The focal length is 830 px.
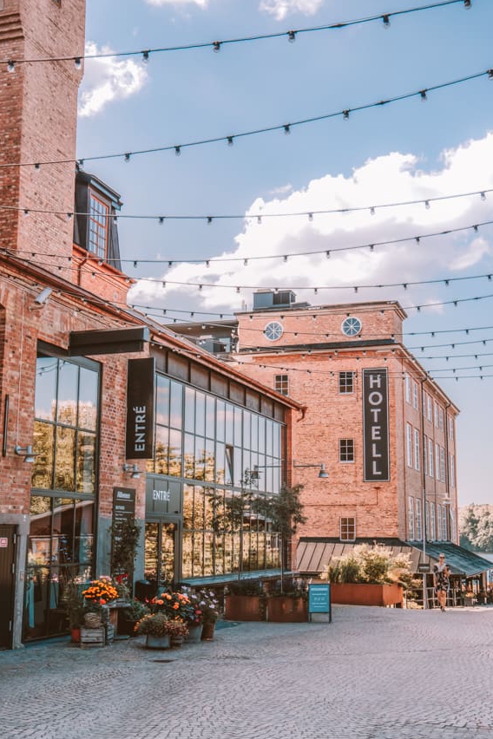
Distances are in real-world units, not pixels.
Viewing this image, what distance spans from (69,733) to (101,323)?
11.0 m

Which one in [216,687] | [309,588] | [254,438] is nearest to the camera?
[216,687]

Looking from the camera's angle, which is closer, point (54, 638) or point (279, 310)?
point (54, 638)

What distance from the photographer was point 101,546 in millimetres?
17782

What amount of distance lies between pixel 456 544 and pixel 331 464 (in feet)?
70.0

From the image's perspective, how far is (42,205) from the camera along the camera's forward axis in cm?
1798

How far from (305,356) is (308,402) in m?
2.23

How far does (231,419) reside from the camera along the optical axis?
89.2 ft

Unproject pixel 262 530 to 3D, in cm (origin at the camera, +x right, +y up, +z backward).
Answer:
(55, -556, -2860)

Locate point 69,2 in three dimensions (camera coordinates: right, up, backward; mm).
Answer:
(-4170, 8678, -19756)

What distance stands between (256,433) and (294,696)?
1924 centimetres

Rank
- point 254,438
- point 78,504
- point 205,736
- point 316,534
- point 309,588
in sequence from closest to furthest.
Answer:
point 205,736 < point 78,504 < point 309,588 < point 254,438 < point 316,534

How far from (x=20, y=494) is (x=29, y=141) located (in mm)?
7570

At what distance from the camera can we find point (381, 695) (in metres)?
10.5

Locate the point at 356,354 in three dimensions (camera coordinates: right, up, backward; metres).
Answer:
(5.22, 0.72, -39.40)

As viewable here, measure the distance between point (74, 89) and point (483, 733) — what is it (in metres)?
16.6

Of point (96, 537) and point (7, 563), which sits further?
point (96, 537)

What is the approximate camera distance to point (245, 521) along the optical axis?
2726cm

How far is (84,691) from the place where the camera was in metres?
10.7

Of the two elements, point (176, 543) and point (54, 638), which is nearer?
point (54, 638)

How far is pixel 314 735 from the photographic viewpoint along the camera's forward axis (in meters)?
8.22

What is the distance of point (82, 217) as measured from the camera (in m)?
22.5

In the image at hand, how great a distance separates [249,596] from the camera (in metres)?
21.8
